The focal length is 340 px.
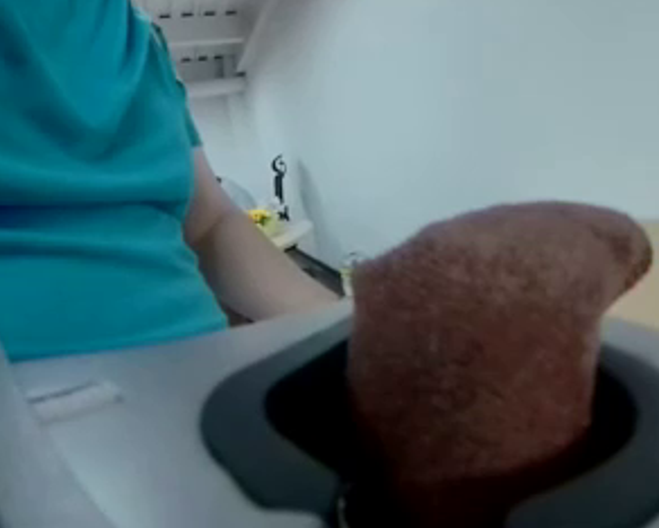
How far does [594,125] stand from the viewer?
0.674m

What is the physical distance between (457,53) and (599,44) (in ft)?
1.852

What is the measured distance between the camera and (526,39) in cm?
73.5

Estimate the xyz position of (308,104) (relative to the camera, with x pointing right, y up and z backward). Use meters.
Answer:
(-0.213, 1.157, -2.442)

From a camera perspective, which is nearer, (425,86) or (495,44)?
(495,44)

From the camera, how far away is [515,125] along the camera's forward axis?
36.36 inches

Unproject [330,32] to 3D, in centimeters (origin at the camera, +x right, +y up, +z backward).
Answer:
(-7.6, 135.7, -178.8)

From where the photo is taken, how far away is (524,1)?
675 millimetres

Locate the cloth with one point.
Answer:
(481, 341)

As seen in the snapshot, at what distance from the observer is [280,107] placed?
306.9cm

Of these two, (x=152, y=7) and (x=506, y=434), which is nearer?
(x=506, y=434)

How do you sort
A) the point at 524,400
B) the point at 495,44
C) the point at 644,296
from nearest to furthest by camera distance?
the point at 524,400 → the point at 644,296 → the point at 495,44

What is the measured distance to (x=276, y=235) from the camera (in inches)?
74.89

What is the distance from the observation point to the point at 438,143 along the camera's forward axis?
51.77 inches

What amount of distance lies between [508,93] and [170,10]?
366.5 centimetres

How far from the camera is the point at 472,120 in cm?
108.7

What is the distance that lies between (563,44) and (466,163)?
62.0 centimetres

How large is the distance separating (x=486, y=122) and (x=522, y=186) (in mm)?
266
